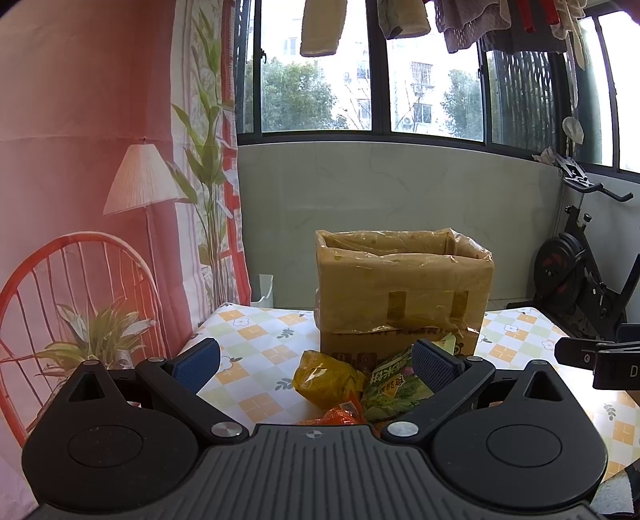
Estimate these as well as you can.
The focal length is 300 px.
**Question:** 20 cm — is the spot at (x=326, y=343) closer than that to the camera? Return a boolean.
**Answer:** False

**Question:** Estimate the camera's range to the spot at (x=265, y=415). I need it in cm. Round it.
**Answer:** 43 cm

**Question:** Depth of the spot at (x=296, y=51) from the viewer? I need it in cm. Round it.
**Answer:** 144 cm

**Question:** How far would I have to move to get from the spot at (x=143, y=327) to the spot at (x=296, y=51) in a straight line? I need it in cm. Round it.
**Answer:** 173 cm

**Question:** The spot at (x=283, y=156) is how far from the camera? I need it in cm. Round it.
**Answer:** 155 cm

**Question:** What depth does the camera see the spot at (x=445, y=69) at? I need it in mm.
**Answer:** 1457 mm

